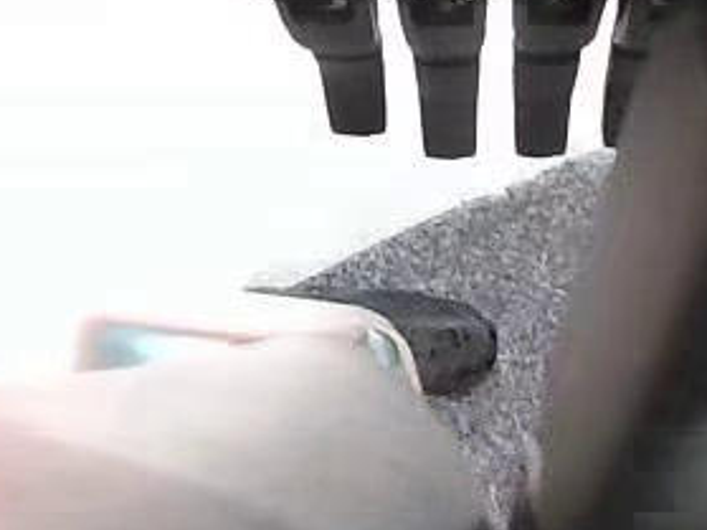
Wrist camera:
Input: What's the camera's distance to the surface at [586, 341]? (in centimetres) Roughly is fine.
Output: 8 centimetres.
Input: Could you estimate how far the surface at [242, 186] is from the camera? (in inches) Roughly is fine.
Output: 24 inches.
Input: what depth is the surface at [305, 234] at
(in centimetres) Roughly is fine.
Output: 60 centimetres.
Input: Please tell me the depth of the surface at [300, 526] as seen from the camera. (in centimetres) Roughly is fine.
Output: 11 centimetres.
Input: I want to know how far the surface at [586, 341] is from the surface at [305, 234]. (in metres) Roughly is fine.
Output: 0.53 metres.
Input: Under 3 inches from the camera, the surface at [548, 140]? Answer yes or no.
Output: No.
